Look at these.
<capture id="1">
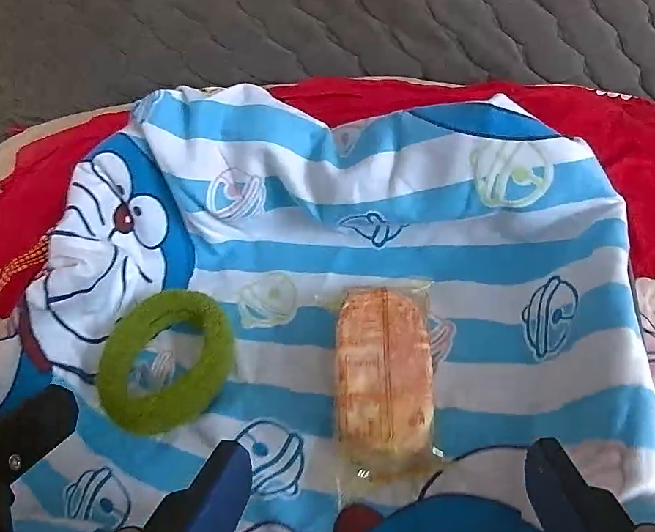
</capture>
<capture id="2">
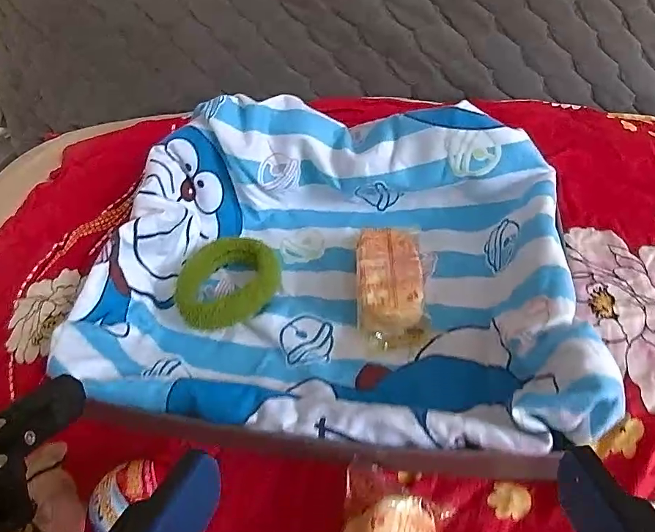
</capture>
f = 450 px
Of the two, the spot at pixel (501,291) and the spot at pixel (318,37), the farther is the spot at pixel (318,37).
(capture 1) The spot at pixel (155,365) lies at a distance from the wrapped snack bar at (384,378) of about 12.0 centimetres.
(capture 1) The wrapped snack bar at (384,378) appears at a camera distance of 16.8 centimetres.
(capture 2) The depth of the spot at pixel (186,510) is 9.1 centimetres.
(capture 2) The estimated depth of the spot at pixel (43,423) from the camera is 12.8 centimetres.
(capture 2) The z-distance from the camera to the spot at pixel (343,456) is 20.3 centimetres.
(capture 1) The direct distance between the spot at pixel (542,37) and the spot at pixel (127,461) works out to 48.7 centimetres.
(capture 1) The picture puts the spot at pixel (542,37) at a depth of 37.5 centimetres.
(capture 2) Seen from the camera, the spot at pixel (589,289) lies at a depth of 25.7 centimetres.
